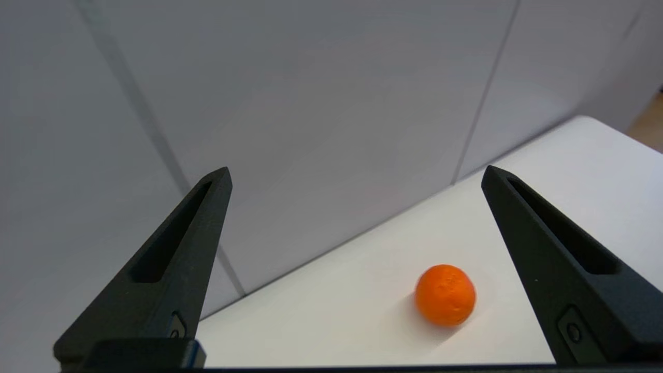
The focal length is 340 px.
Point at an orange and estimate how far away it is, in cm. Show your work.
Location: (445, 296)
Endpoints: (438, 325), (452, 265)
Size in the image = sqrt((452 - 438)**2 + (325 - 265)**2) = 62 px
Real size ~ 7.6 cm
Distance from the camera = focal length * real size / size in the image = 340 * 7.6 / 62 = 41.7 cm
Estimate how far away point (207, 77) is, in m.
0.25
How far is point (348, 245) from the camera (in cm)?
53.5
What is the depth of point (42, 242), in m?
0.26
